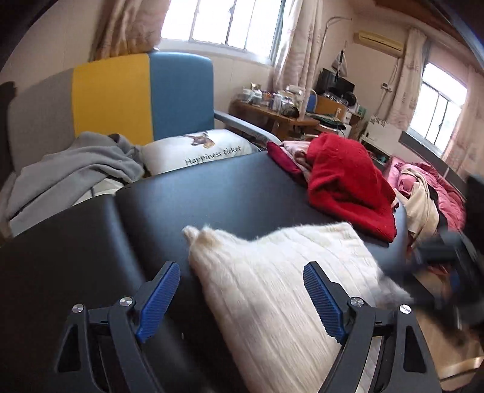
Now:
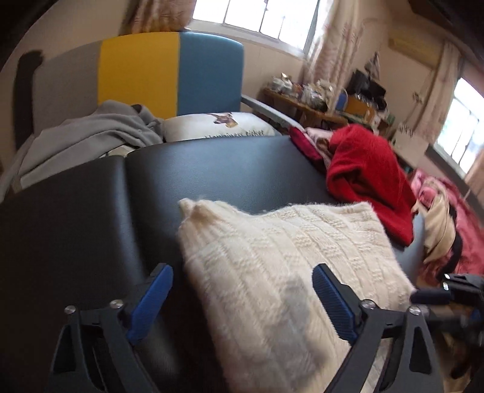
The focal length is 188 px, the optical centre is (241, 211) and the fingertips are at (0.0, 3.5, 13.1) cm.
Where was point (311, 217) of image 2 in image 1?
[299, 239]
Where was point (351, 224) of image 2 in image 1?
[334, 241]
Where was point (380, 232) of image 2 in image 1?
[360, 246]
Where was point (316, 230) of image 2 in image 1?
[306, 250]
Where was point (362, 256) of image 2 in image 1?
[346, 268]
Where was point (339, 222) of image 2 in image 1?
[324, 240]
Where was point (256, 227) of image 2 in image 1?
[254, 252]
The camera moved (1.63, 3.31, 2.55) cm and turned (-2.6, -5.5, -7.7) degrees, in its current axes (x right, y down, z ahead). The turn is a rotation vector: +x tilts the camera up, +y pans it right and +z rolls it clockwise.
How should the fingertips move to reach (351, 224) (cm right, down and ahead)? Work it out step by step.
In image 1: (334, 241)
Lens distortion: too large to triangulate
Estimated depth ≈ 19.4 cm
Right of the camera ≈ 13.0 cm
Down from the camera ≈ 1.5 cm
From the fingertips = (right, down, depth) - fingertips = (13.0, 1.5, 19.4) - (0.0, 3.5, 13.1) = (13.0, -2.0, 6.3) cm
Between the fingers? no
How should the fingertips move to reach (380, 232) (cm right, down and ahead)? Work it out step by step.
In image 1: (360, 246)
Lens distortion: too large to triangulate
Estimated depth ≈ 18.0 cm
Right of the camera ≈ 16.9 cm
Down from the camera ≈ 2.6 cm
From the fingertips = (right, down, depth) - fingertips = (16.9, 2.6, 18.0) - (0.0, 3.5, 13.1) = (16.9, -0.9, 4.9) cm
Between the fingers? no
